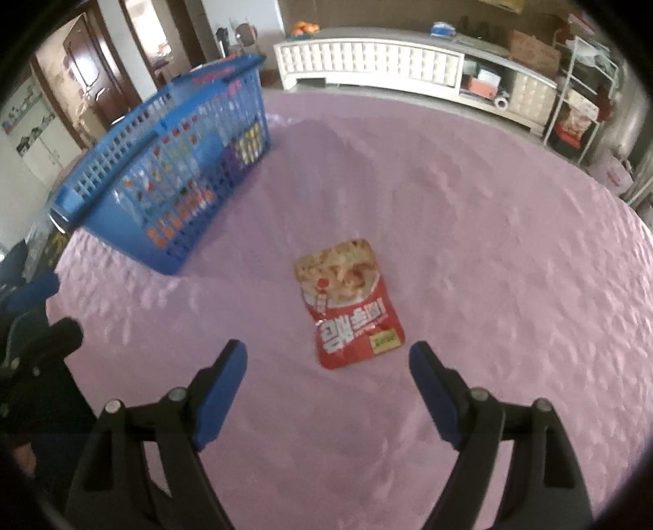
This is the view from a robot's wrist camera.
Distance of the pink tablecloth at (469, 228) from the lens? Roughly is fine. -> Roughly 197 millimetres
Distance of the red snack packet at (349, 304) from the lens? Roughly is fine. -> Roughly 178 millimetres
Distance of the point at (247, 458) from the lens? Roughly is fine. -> Roughly 138 millimetres
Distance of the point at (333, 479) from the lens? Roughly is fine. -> Roughly 127 millimetres
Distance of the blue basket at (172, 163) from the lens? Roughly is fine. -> Roughly 155 millimetres
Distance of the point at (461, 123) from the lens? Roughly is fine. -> Roughly 277 millimetres
